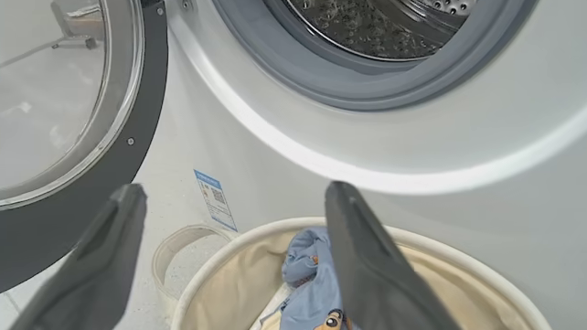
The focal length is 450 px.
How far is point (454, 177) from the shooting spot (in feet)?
1.360

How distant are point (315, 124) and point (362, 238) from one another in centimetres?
42.5

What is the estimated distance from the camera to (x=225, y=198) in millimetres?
724

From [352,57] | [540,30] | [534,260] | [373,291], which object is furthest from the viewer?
[352,57]

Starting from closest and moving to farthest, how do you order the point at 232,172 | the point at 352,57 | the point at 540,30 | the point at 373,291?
1. the point at 373,291
2. the point at 540,30
3. the point at 352,57
4. the point at 232,172

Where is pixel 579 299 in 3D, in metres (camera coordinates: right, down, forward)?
(0.223, 0.105, 0.390)

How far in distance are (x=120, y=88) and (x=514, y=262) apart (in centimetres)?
42.5

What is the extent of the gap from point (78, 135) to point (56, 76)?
7.1 centimetres

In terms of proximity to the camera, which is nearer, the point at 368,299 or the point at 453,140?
the point at 368,299

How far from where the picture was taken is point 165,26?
0.507 m

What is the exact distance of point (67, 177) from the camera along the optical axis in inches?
19.01

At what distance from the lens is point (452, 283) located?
0.442 m

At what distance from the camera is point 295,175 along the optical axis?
55.3 centimetres

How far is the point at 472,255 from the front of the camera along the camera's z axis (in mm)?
437

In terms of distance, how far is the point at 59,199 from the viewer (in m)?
0.487

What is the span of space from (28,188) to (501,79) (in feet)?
1.496

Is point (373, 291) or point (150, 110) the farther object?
point (150, 110)

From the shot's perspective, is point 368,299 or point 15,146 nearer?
point 368,299

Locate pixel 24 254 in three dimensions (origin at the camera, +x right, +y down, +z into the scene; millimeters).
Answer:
(-298, 100, 473)

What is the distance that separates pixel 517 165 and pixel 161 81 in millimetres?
383

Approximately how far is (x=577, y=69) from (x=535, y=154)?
0.218 feet

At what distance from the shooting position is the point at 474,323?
1.425ft

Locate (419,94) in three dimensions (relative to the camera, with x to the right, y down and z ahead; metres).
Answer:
(0.105, -0.061, 0.398)
